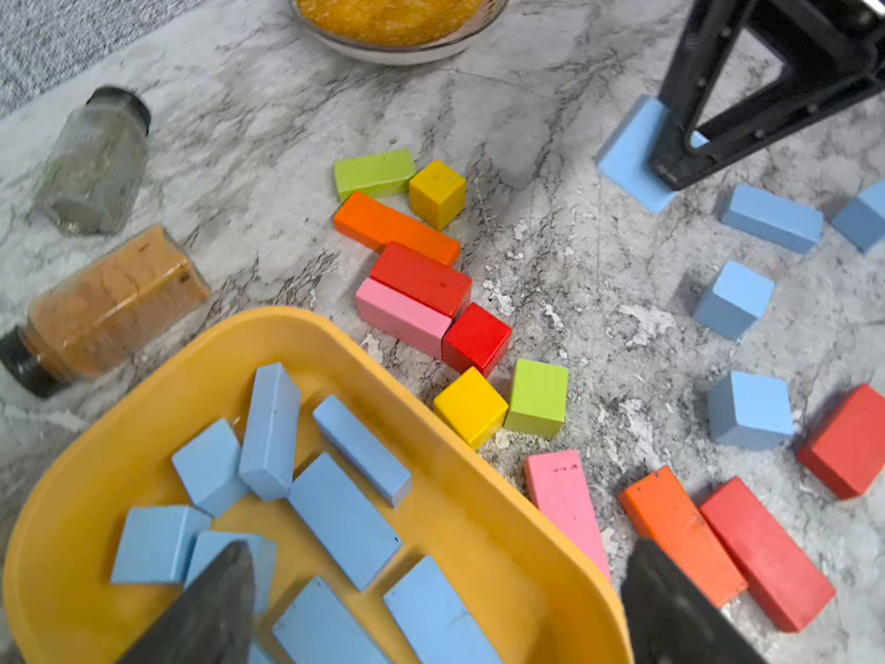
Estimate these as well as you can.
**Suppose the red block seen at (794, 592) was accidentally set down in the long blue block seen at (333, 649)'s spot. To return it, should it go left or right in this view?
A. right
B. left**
A. right

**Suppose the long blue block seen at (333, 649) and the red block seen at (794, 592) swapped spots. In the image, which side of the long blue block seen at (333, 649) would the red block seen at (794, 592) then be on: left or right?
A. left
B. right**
A. left

